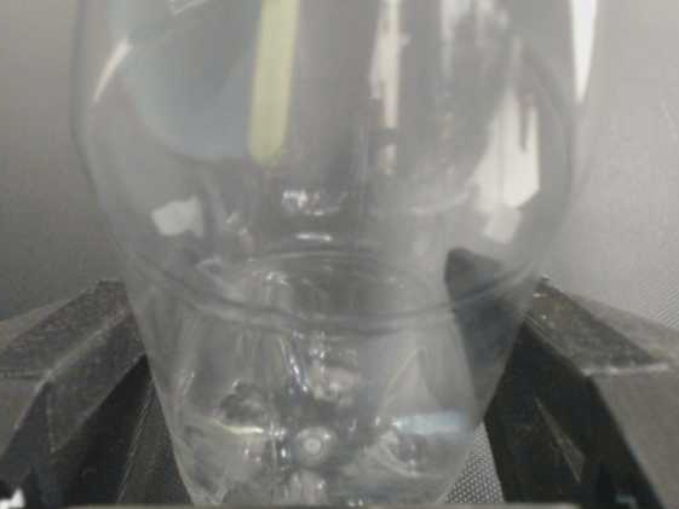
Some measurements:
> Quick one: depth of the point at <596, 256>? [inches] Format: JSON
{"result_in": 6.9}
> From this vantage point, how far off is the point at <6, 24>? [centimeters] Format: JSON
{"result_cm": 19.9}
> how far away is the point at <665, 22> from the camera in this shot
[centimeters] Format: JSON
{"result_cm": 21.4}
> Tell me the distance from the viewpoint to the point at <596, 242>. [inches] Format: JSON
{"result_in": 6.9}
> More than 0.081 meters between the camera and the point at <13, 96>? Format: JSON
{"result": true}
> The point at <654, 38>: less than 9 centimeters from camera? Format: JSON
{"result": false}
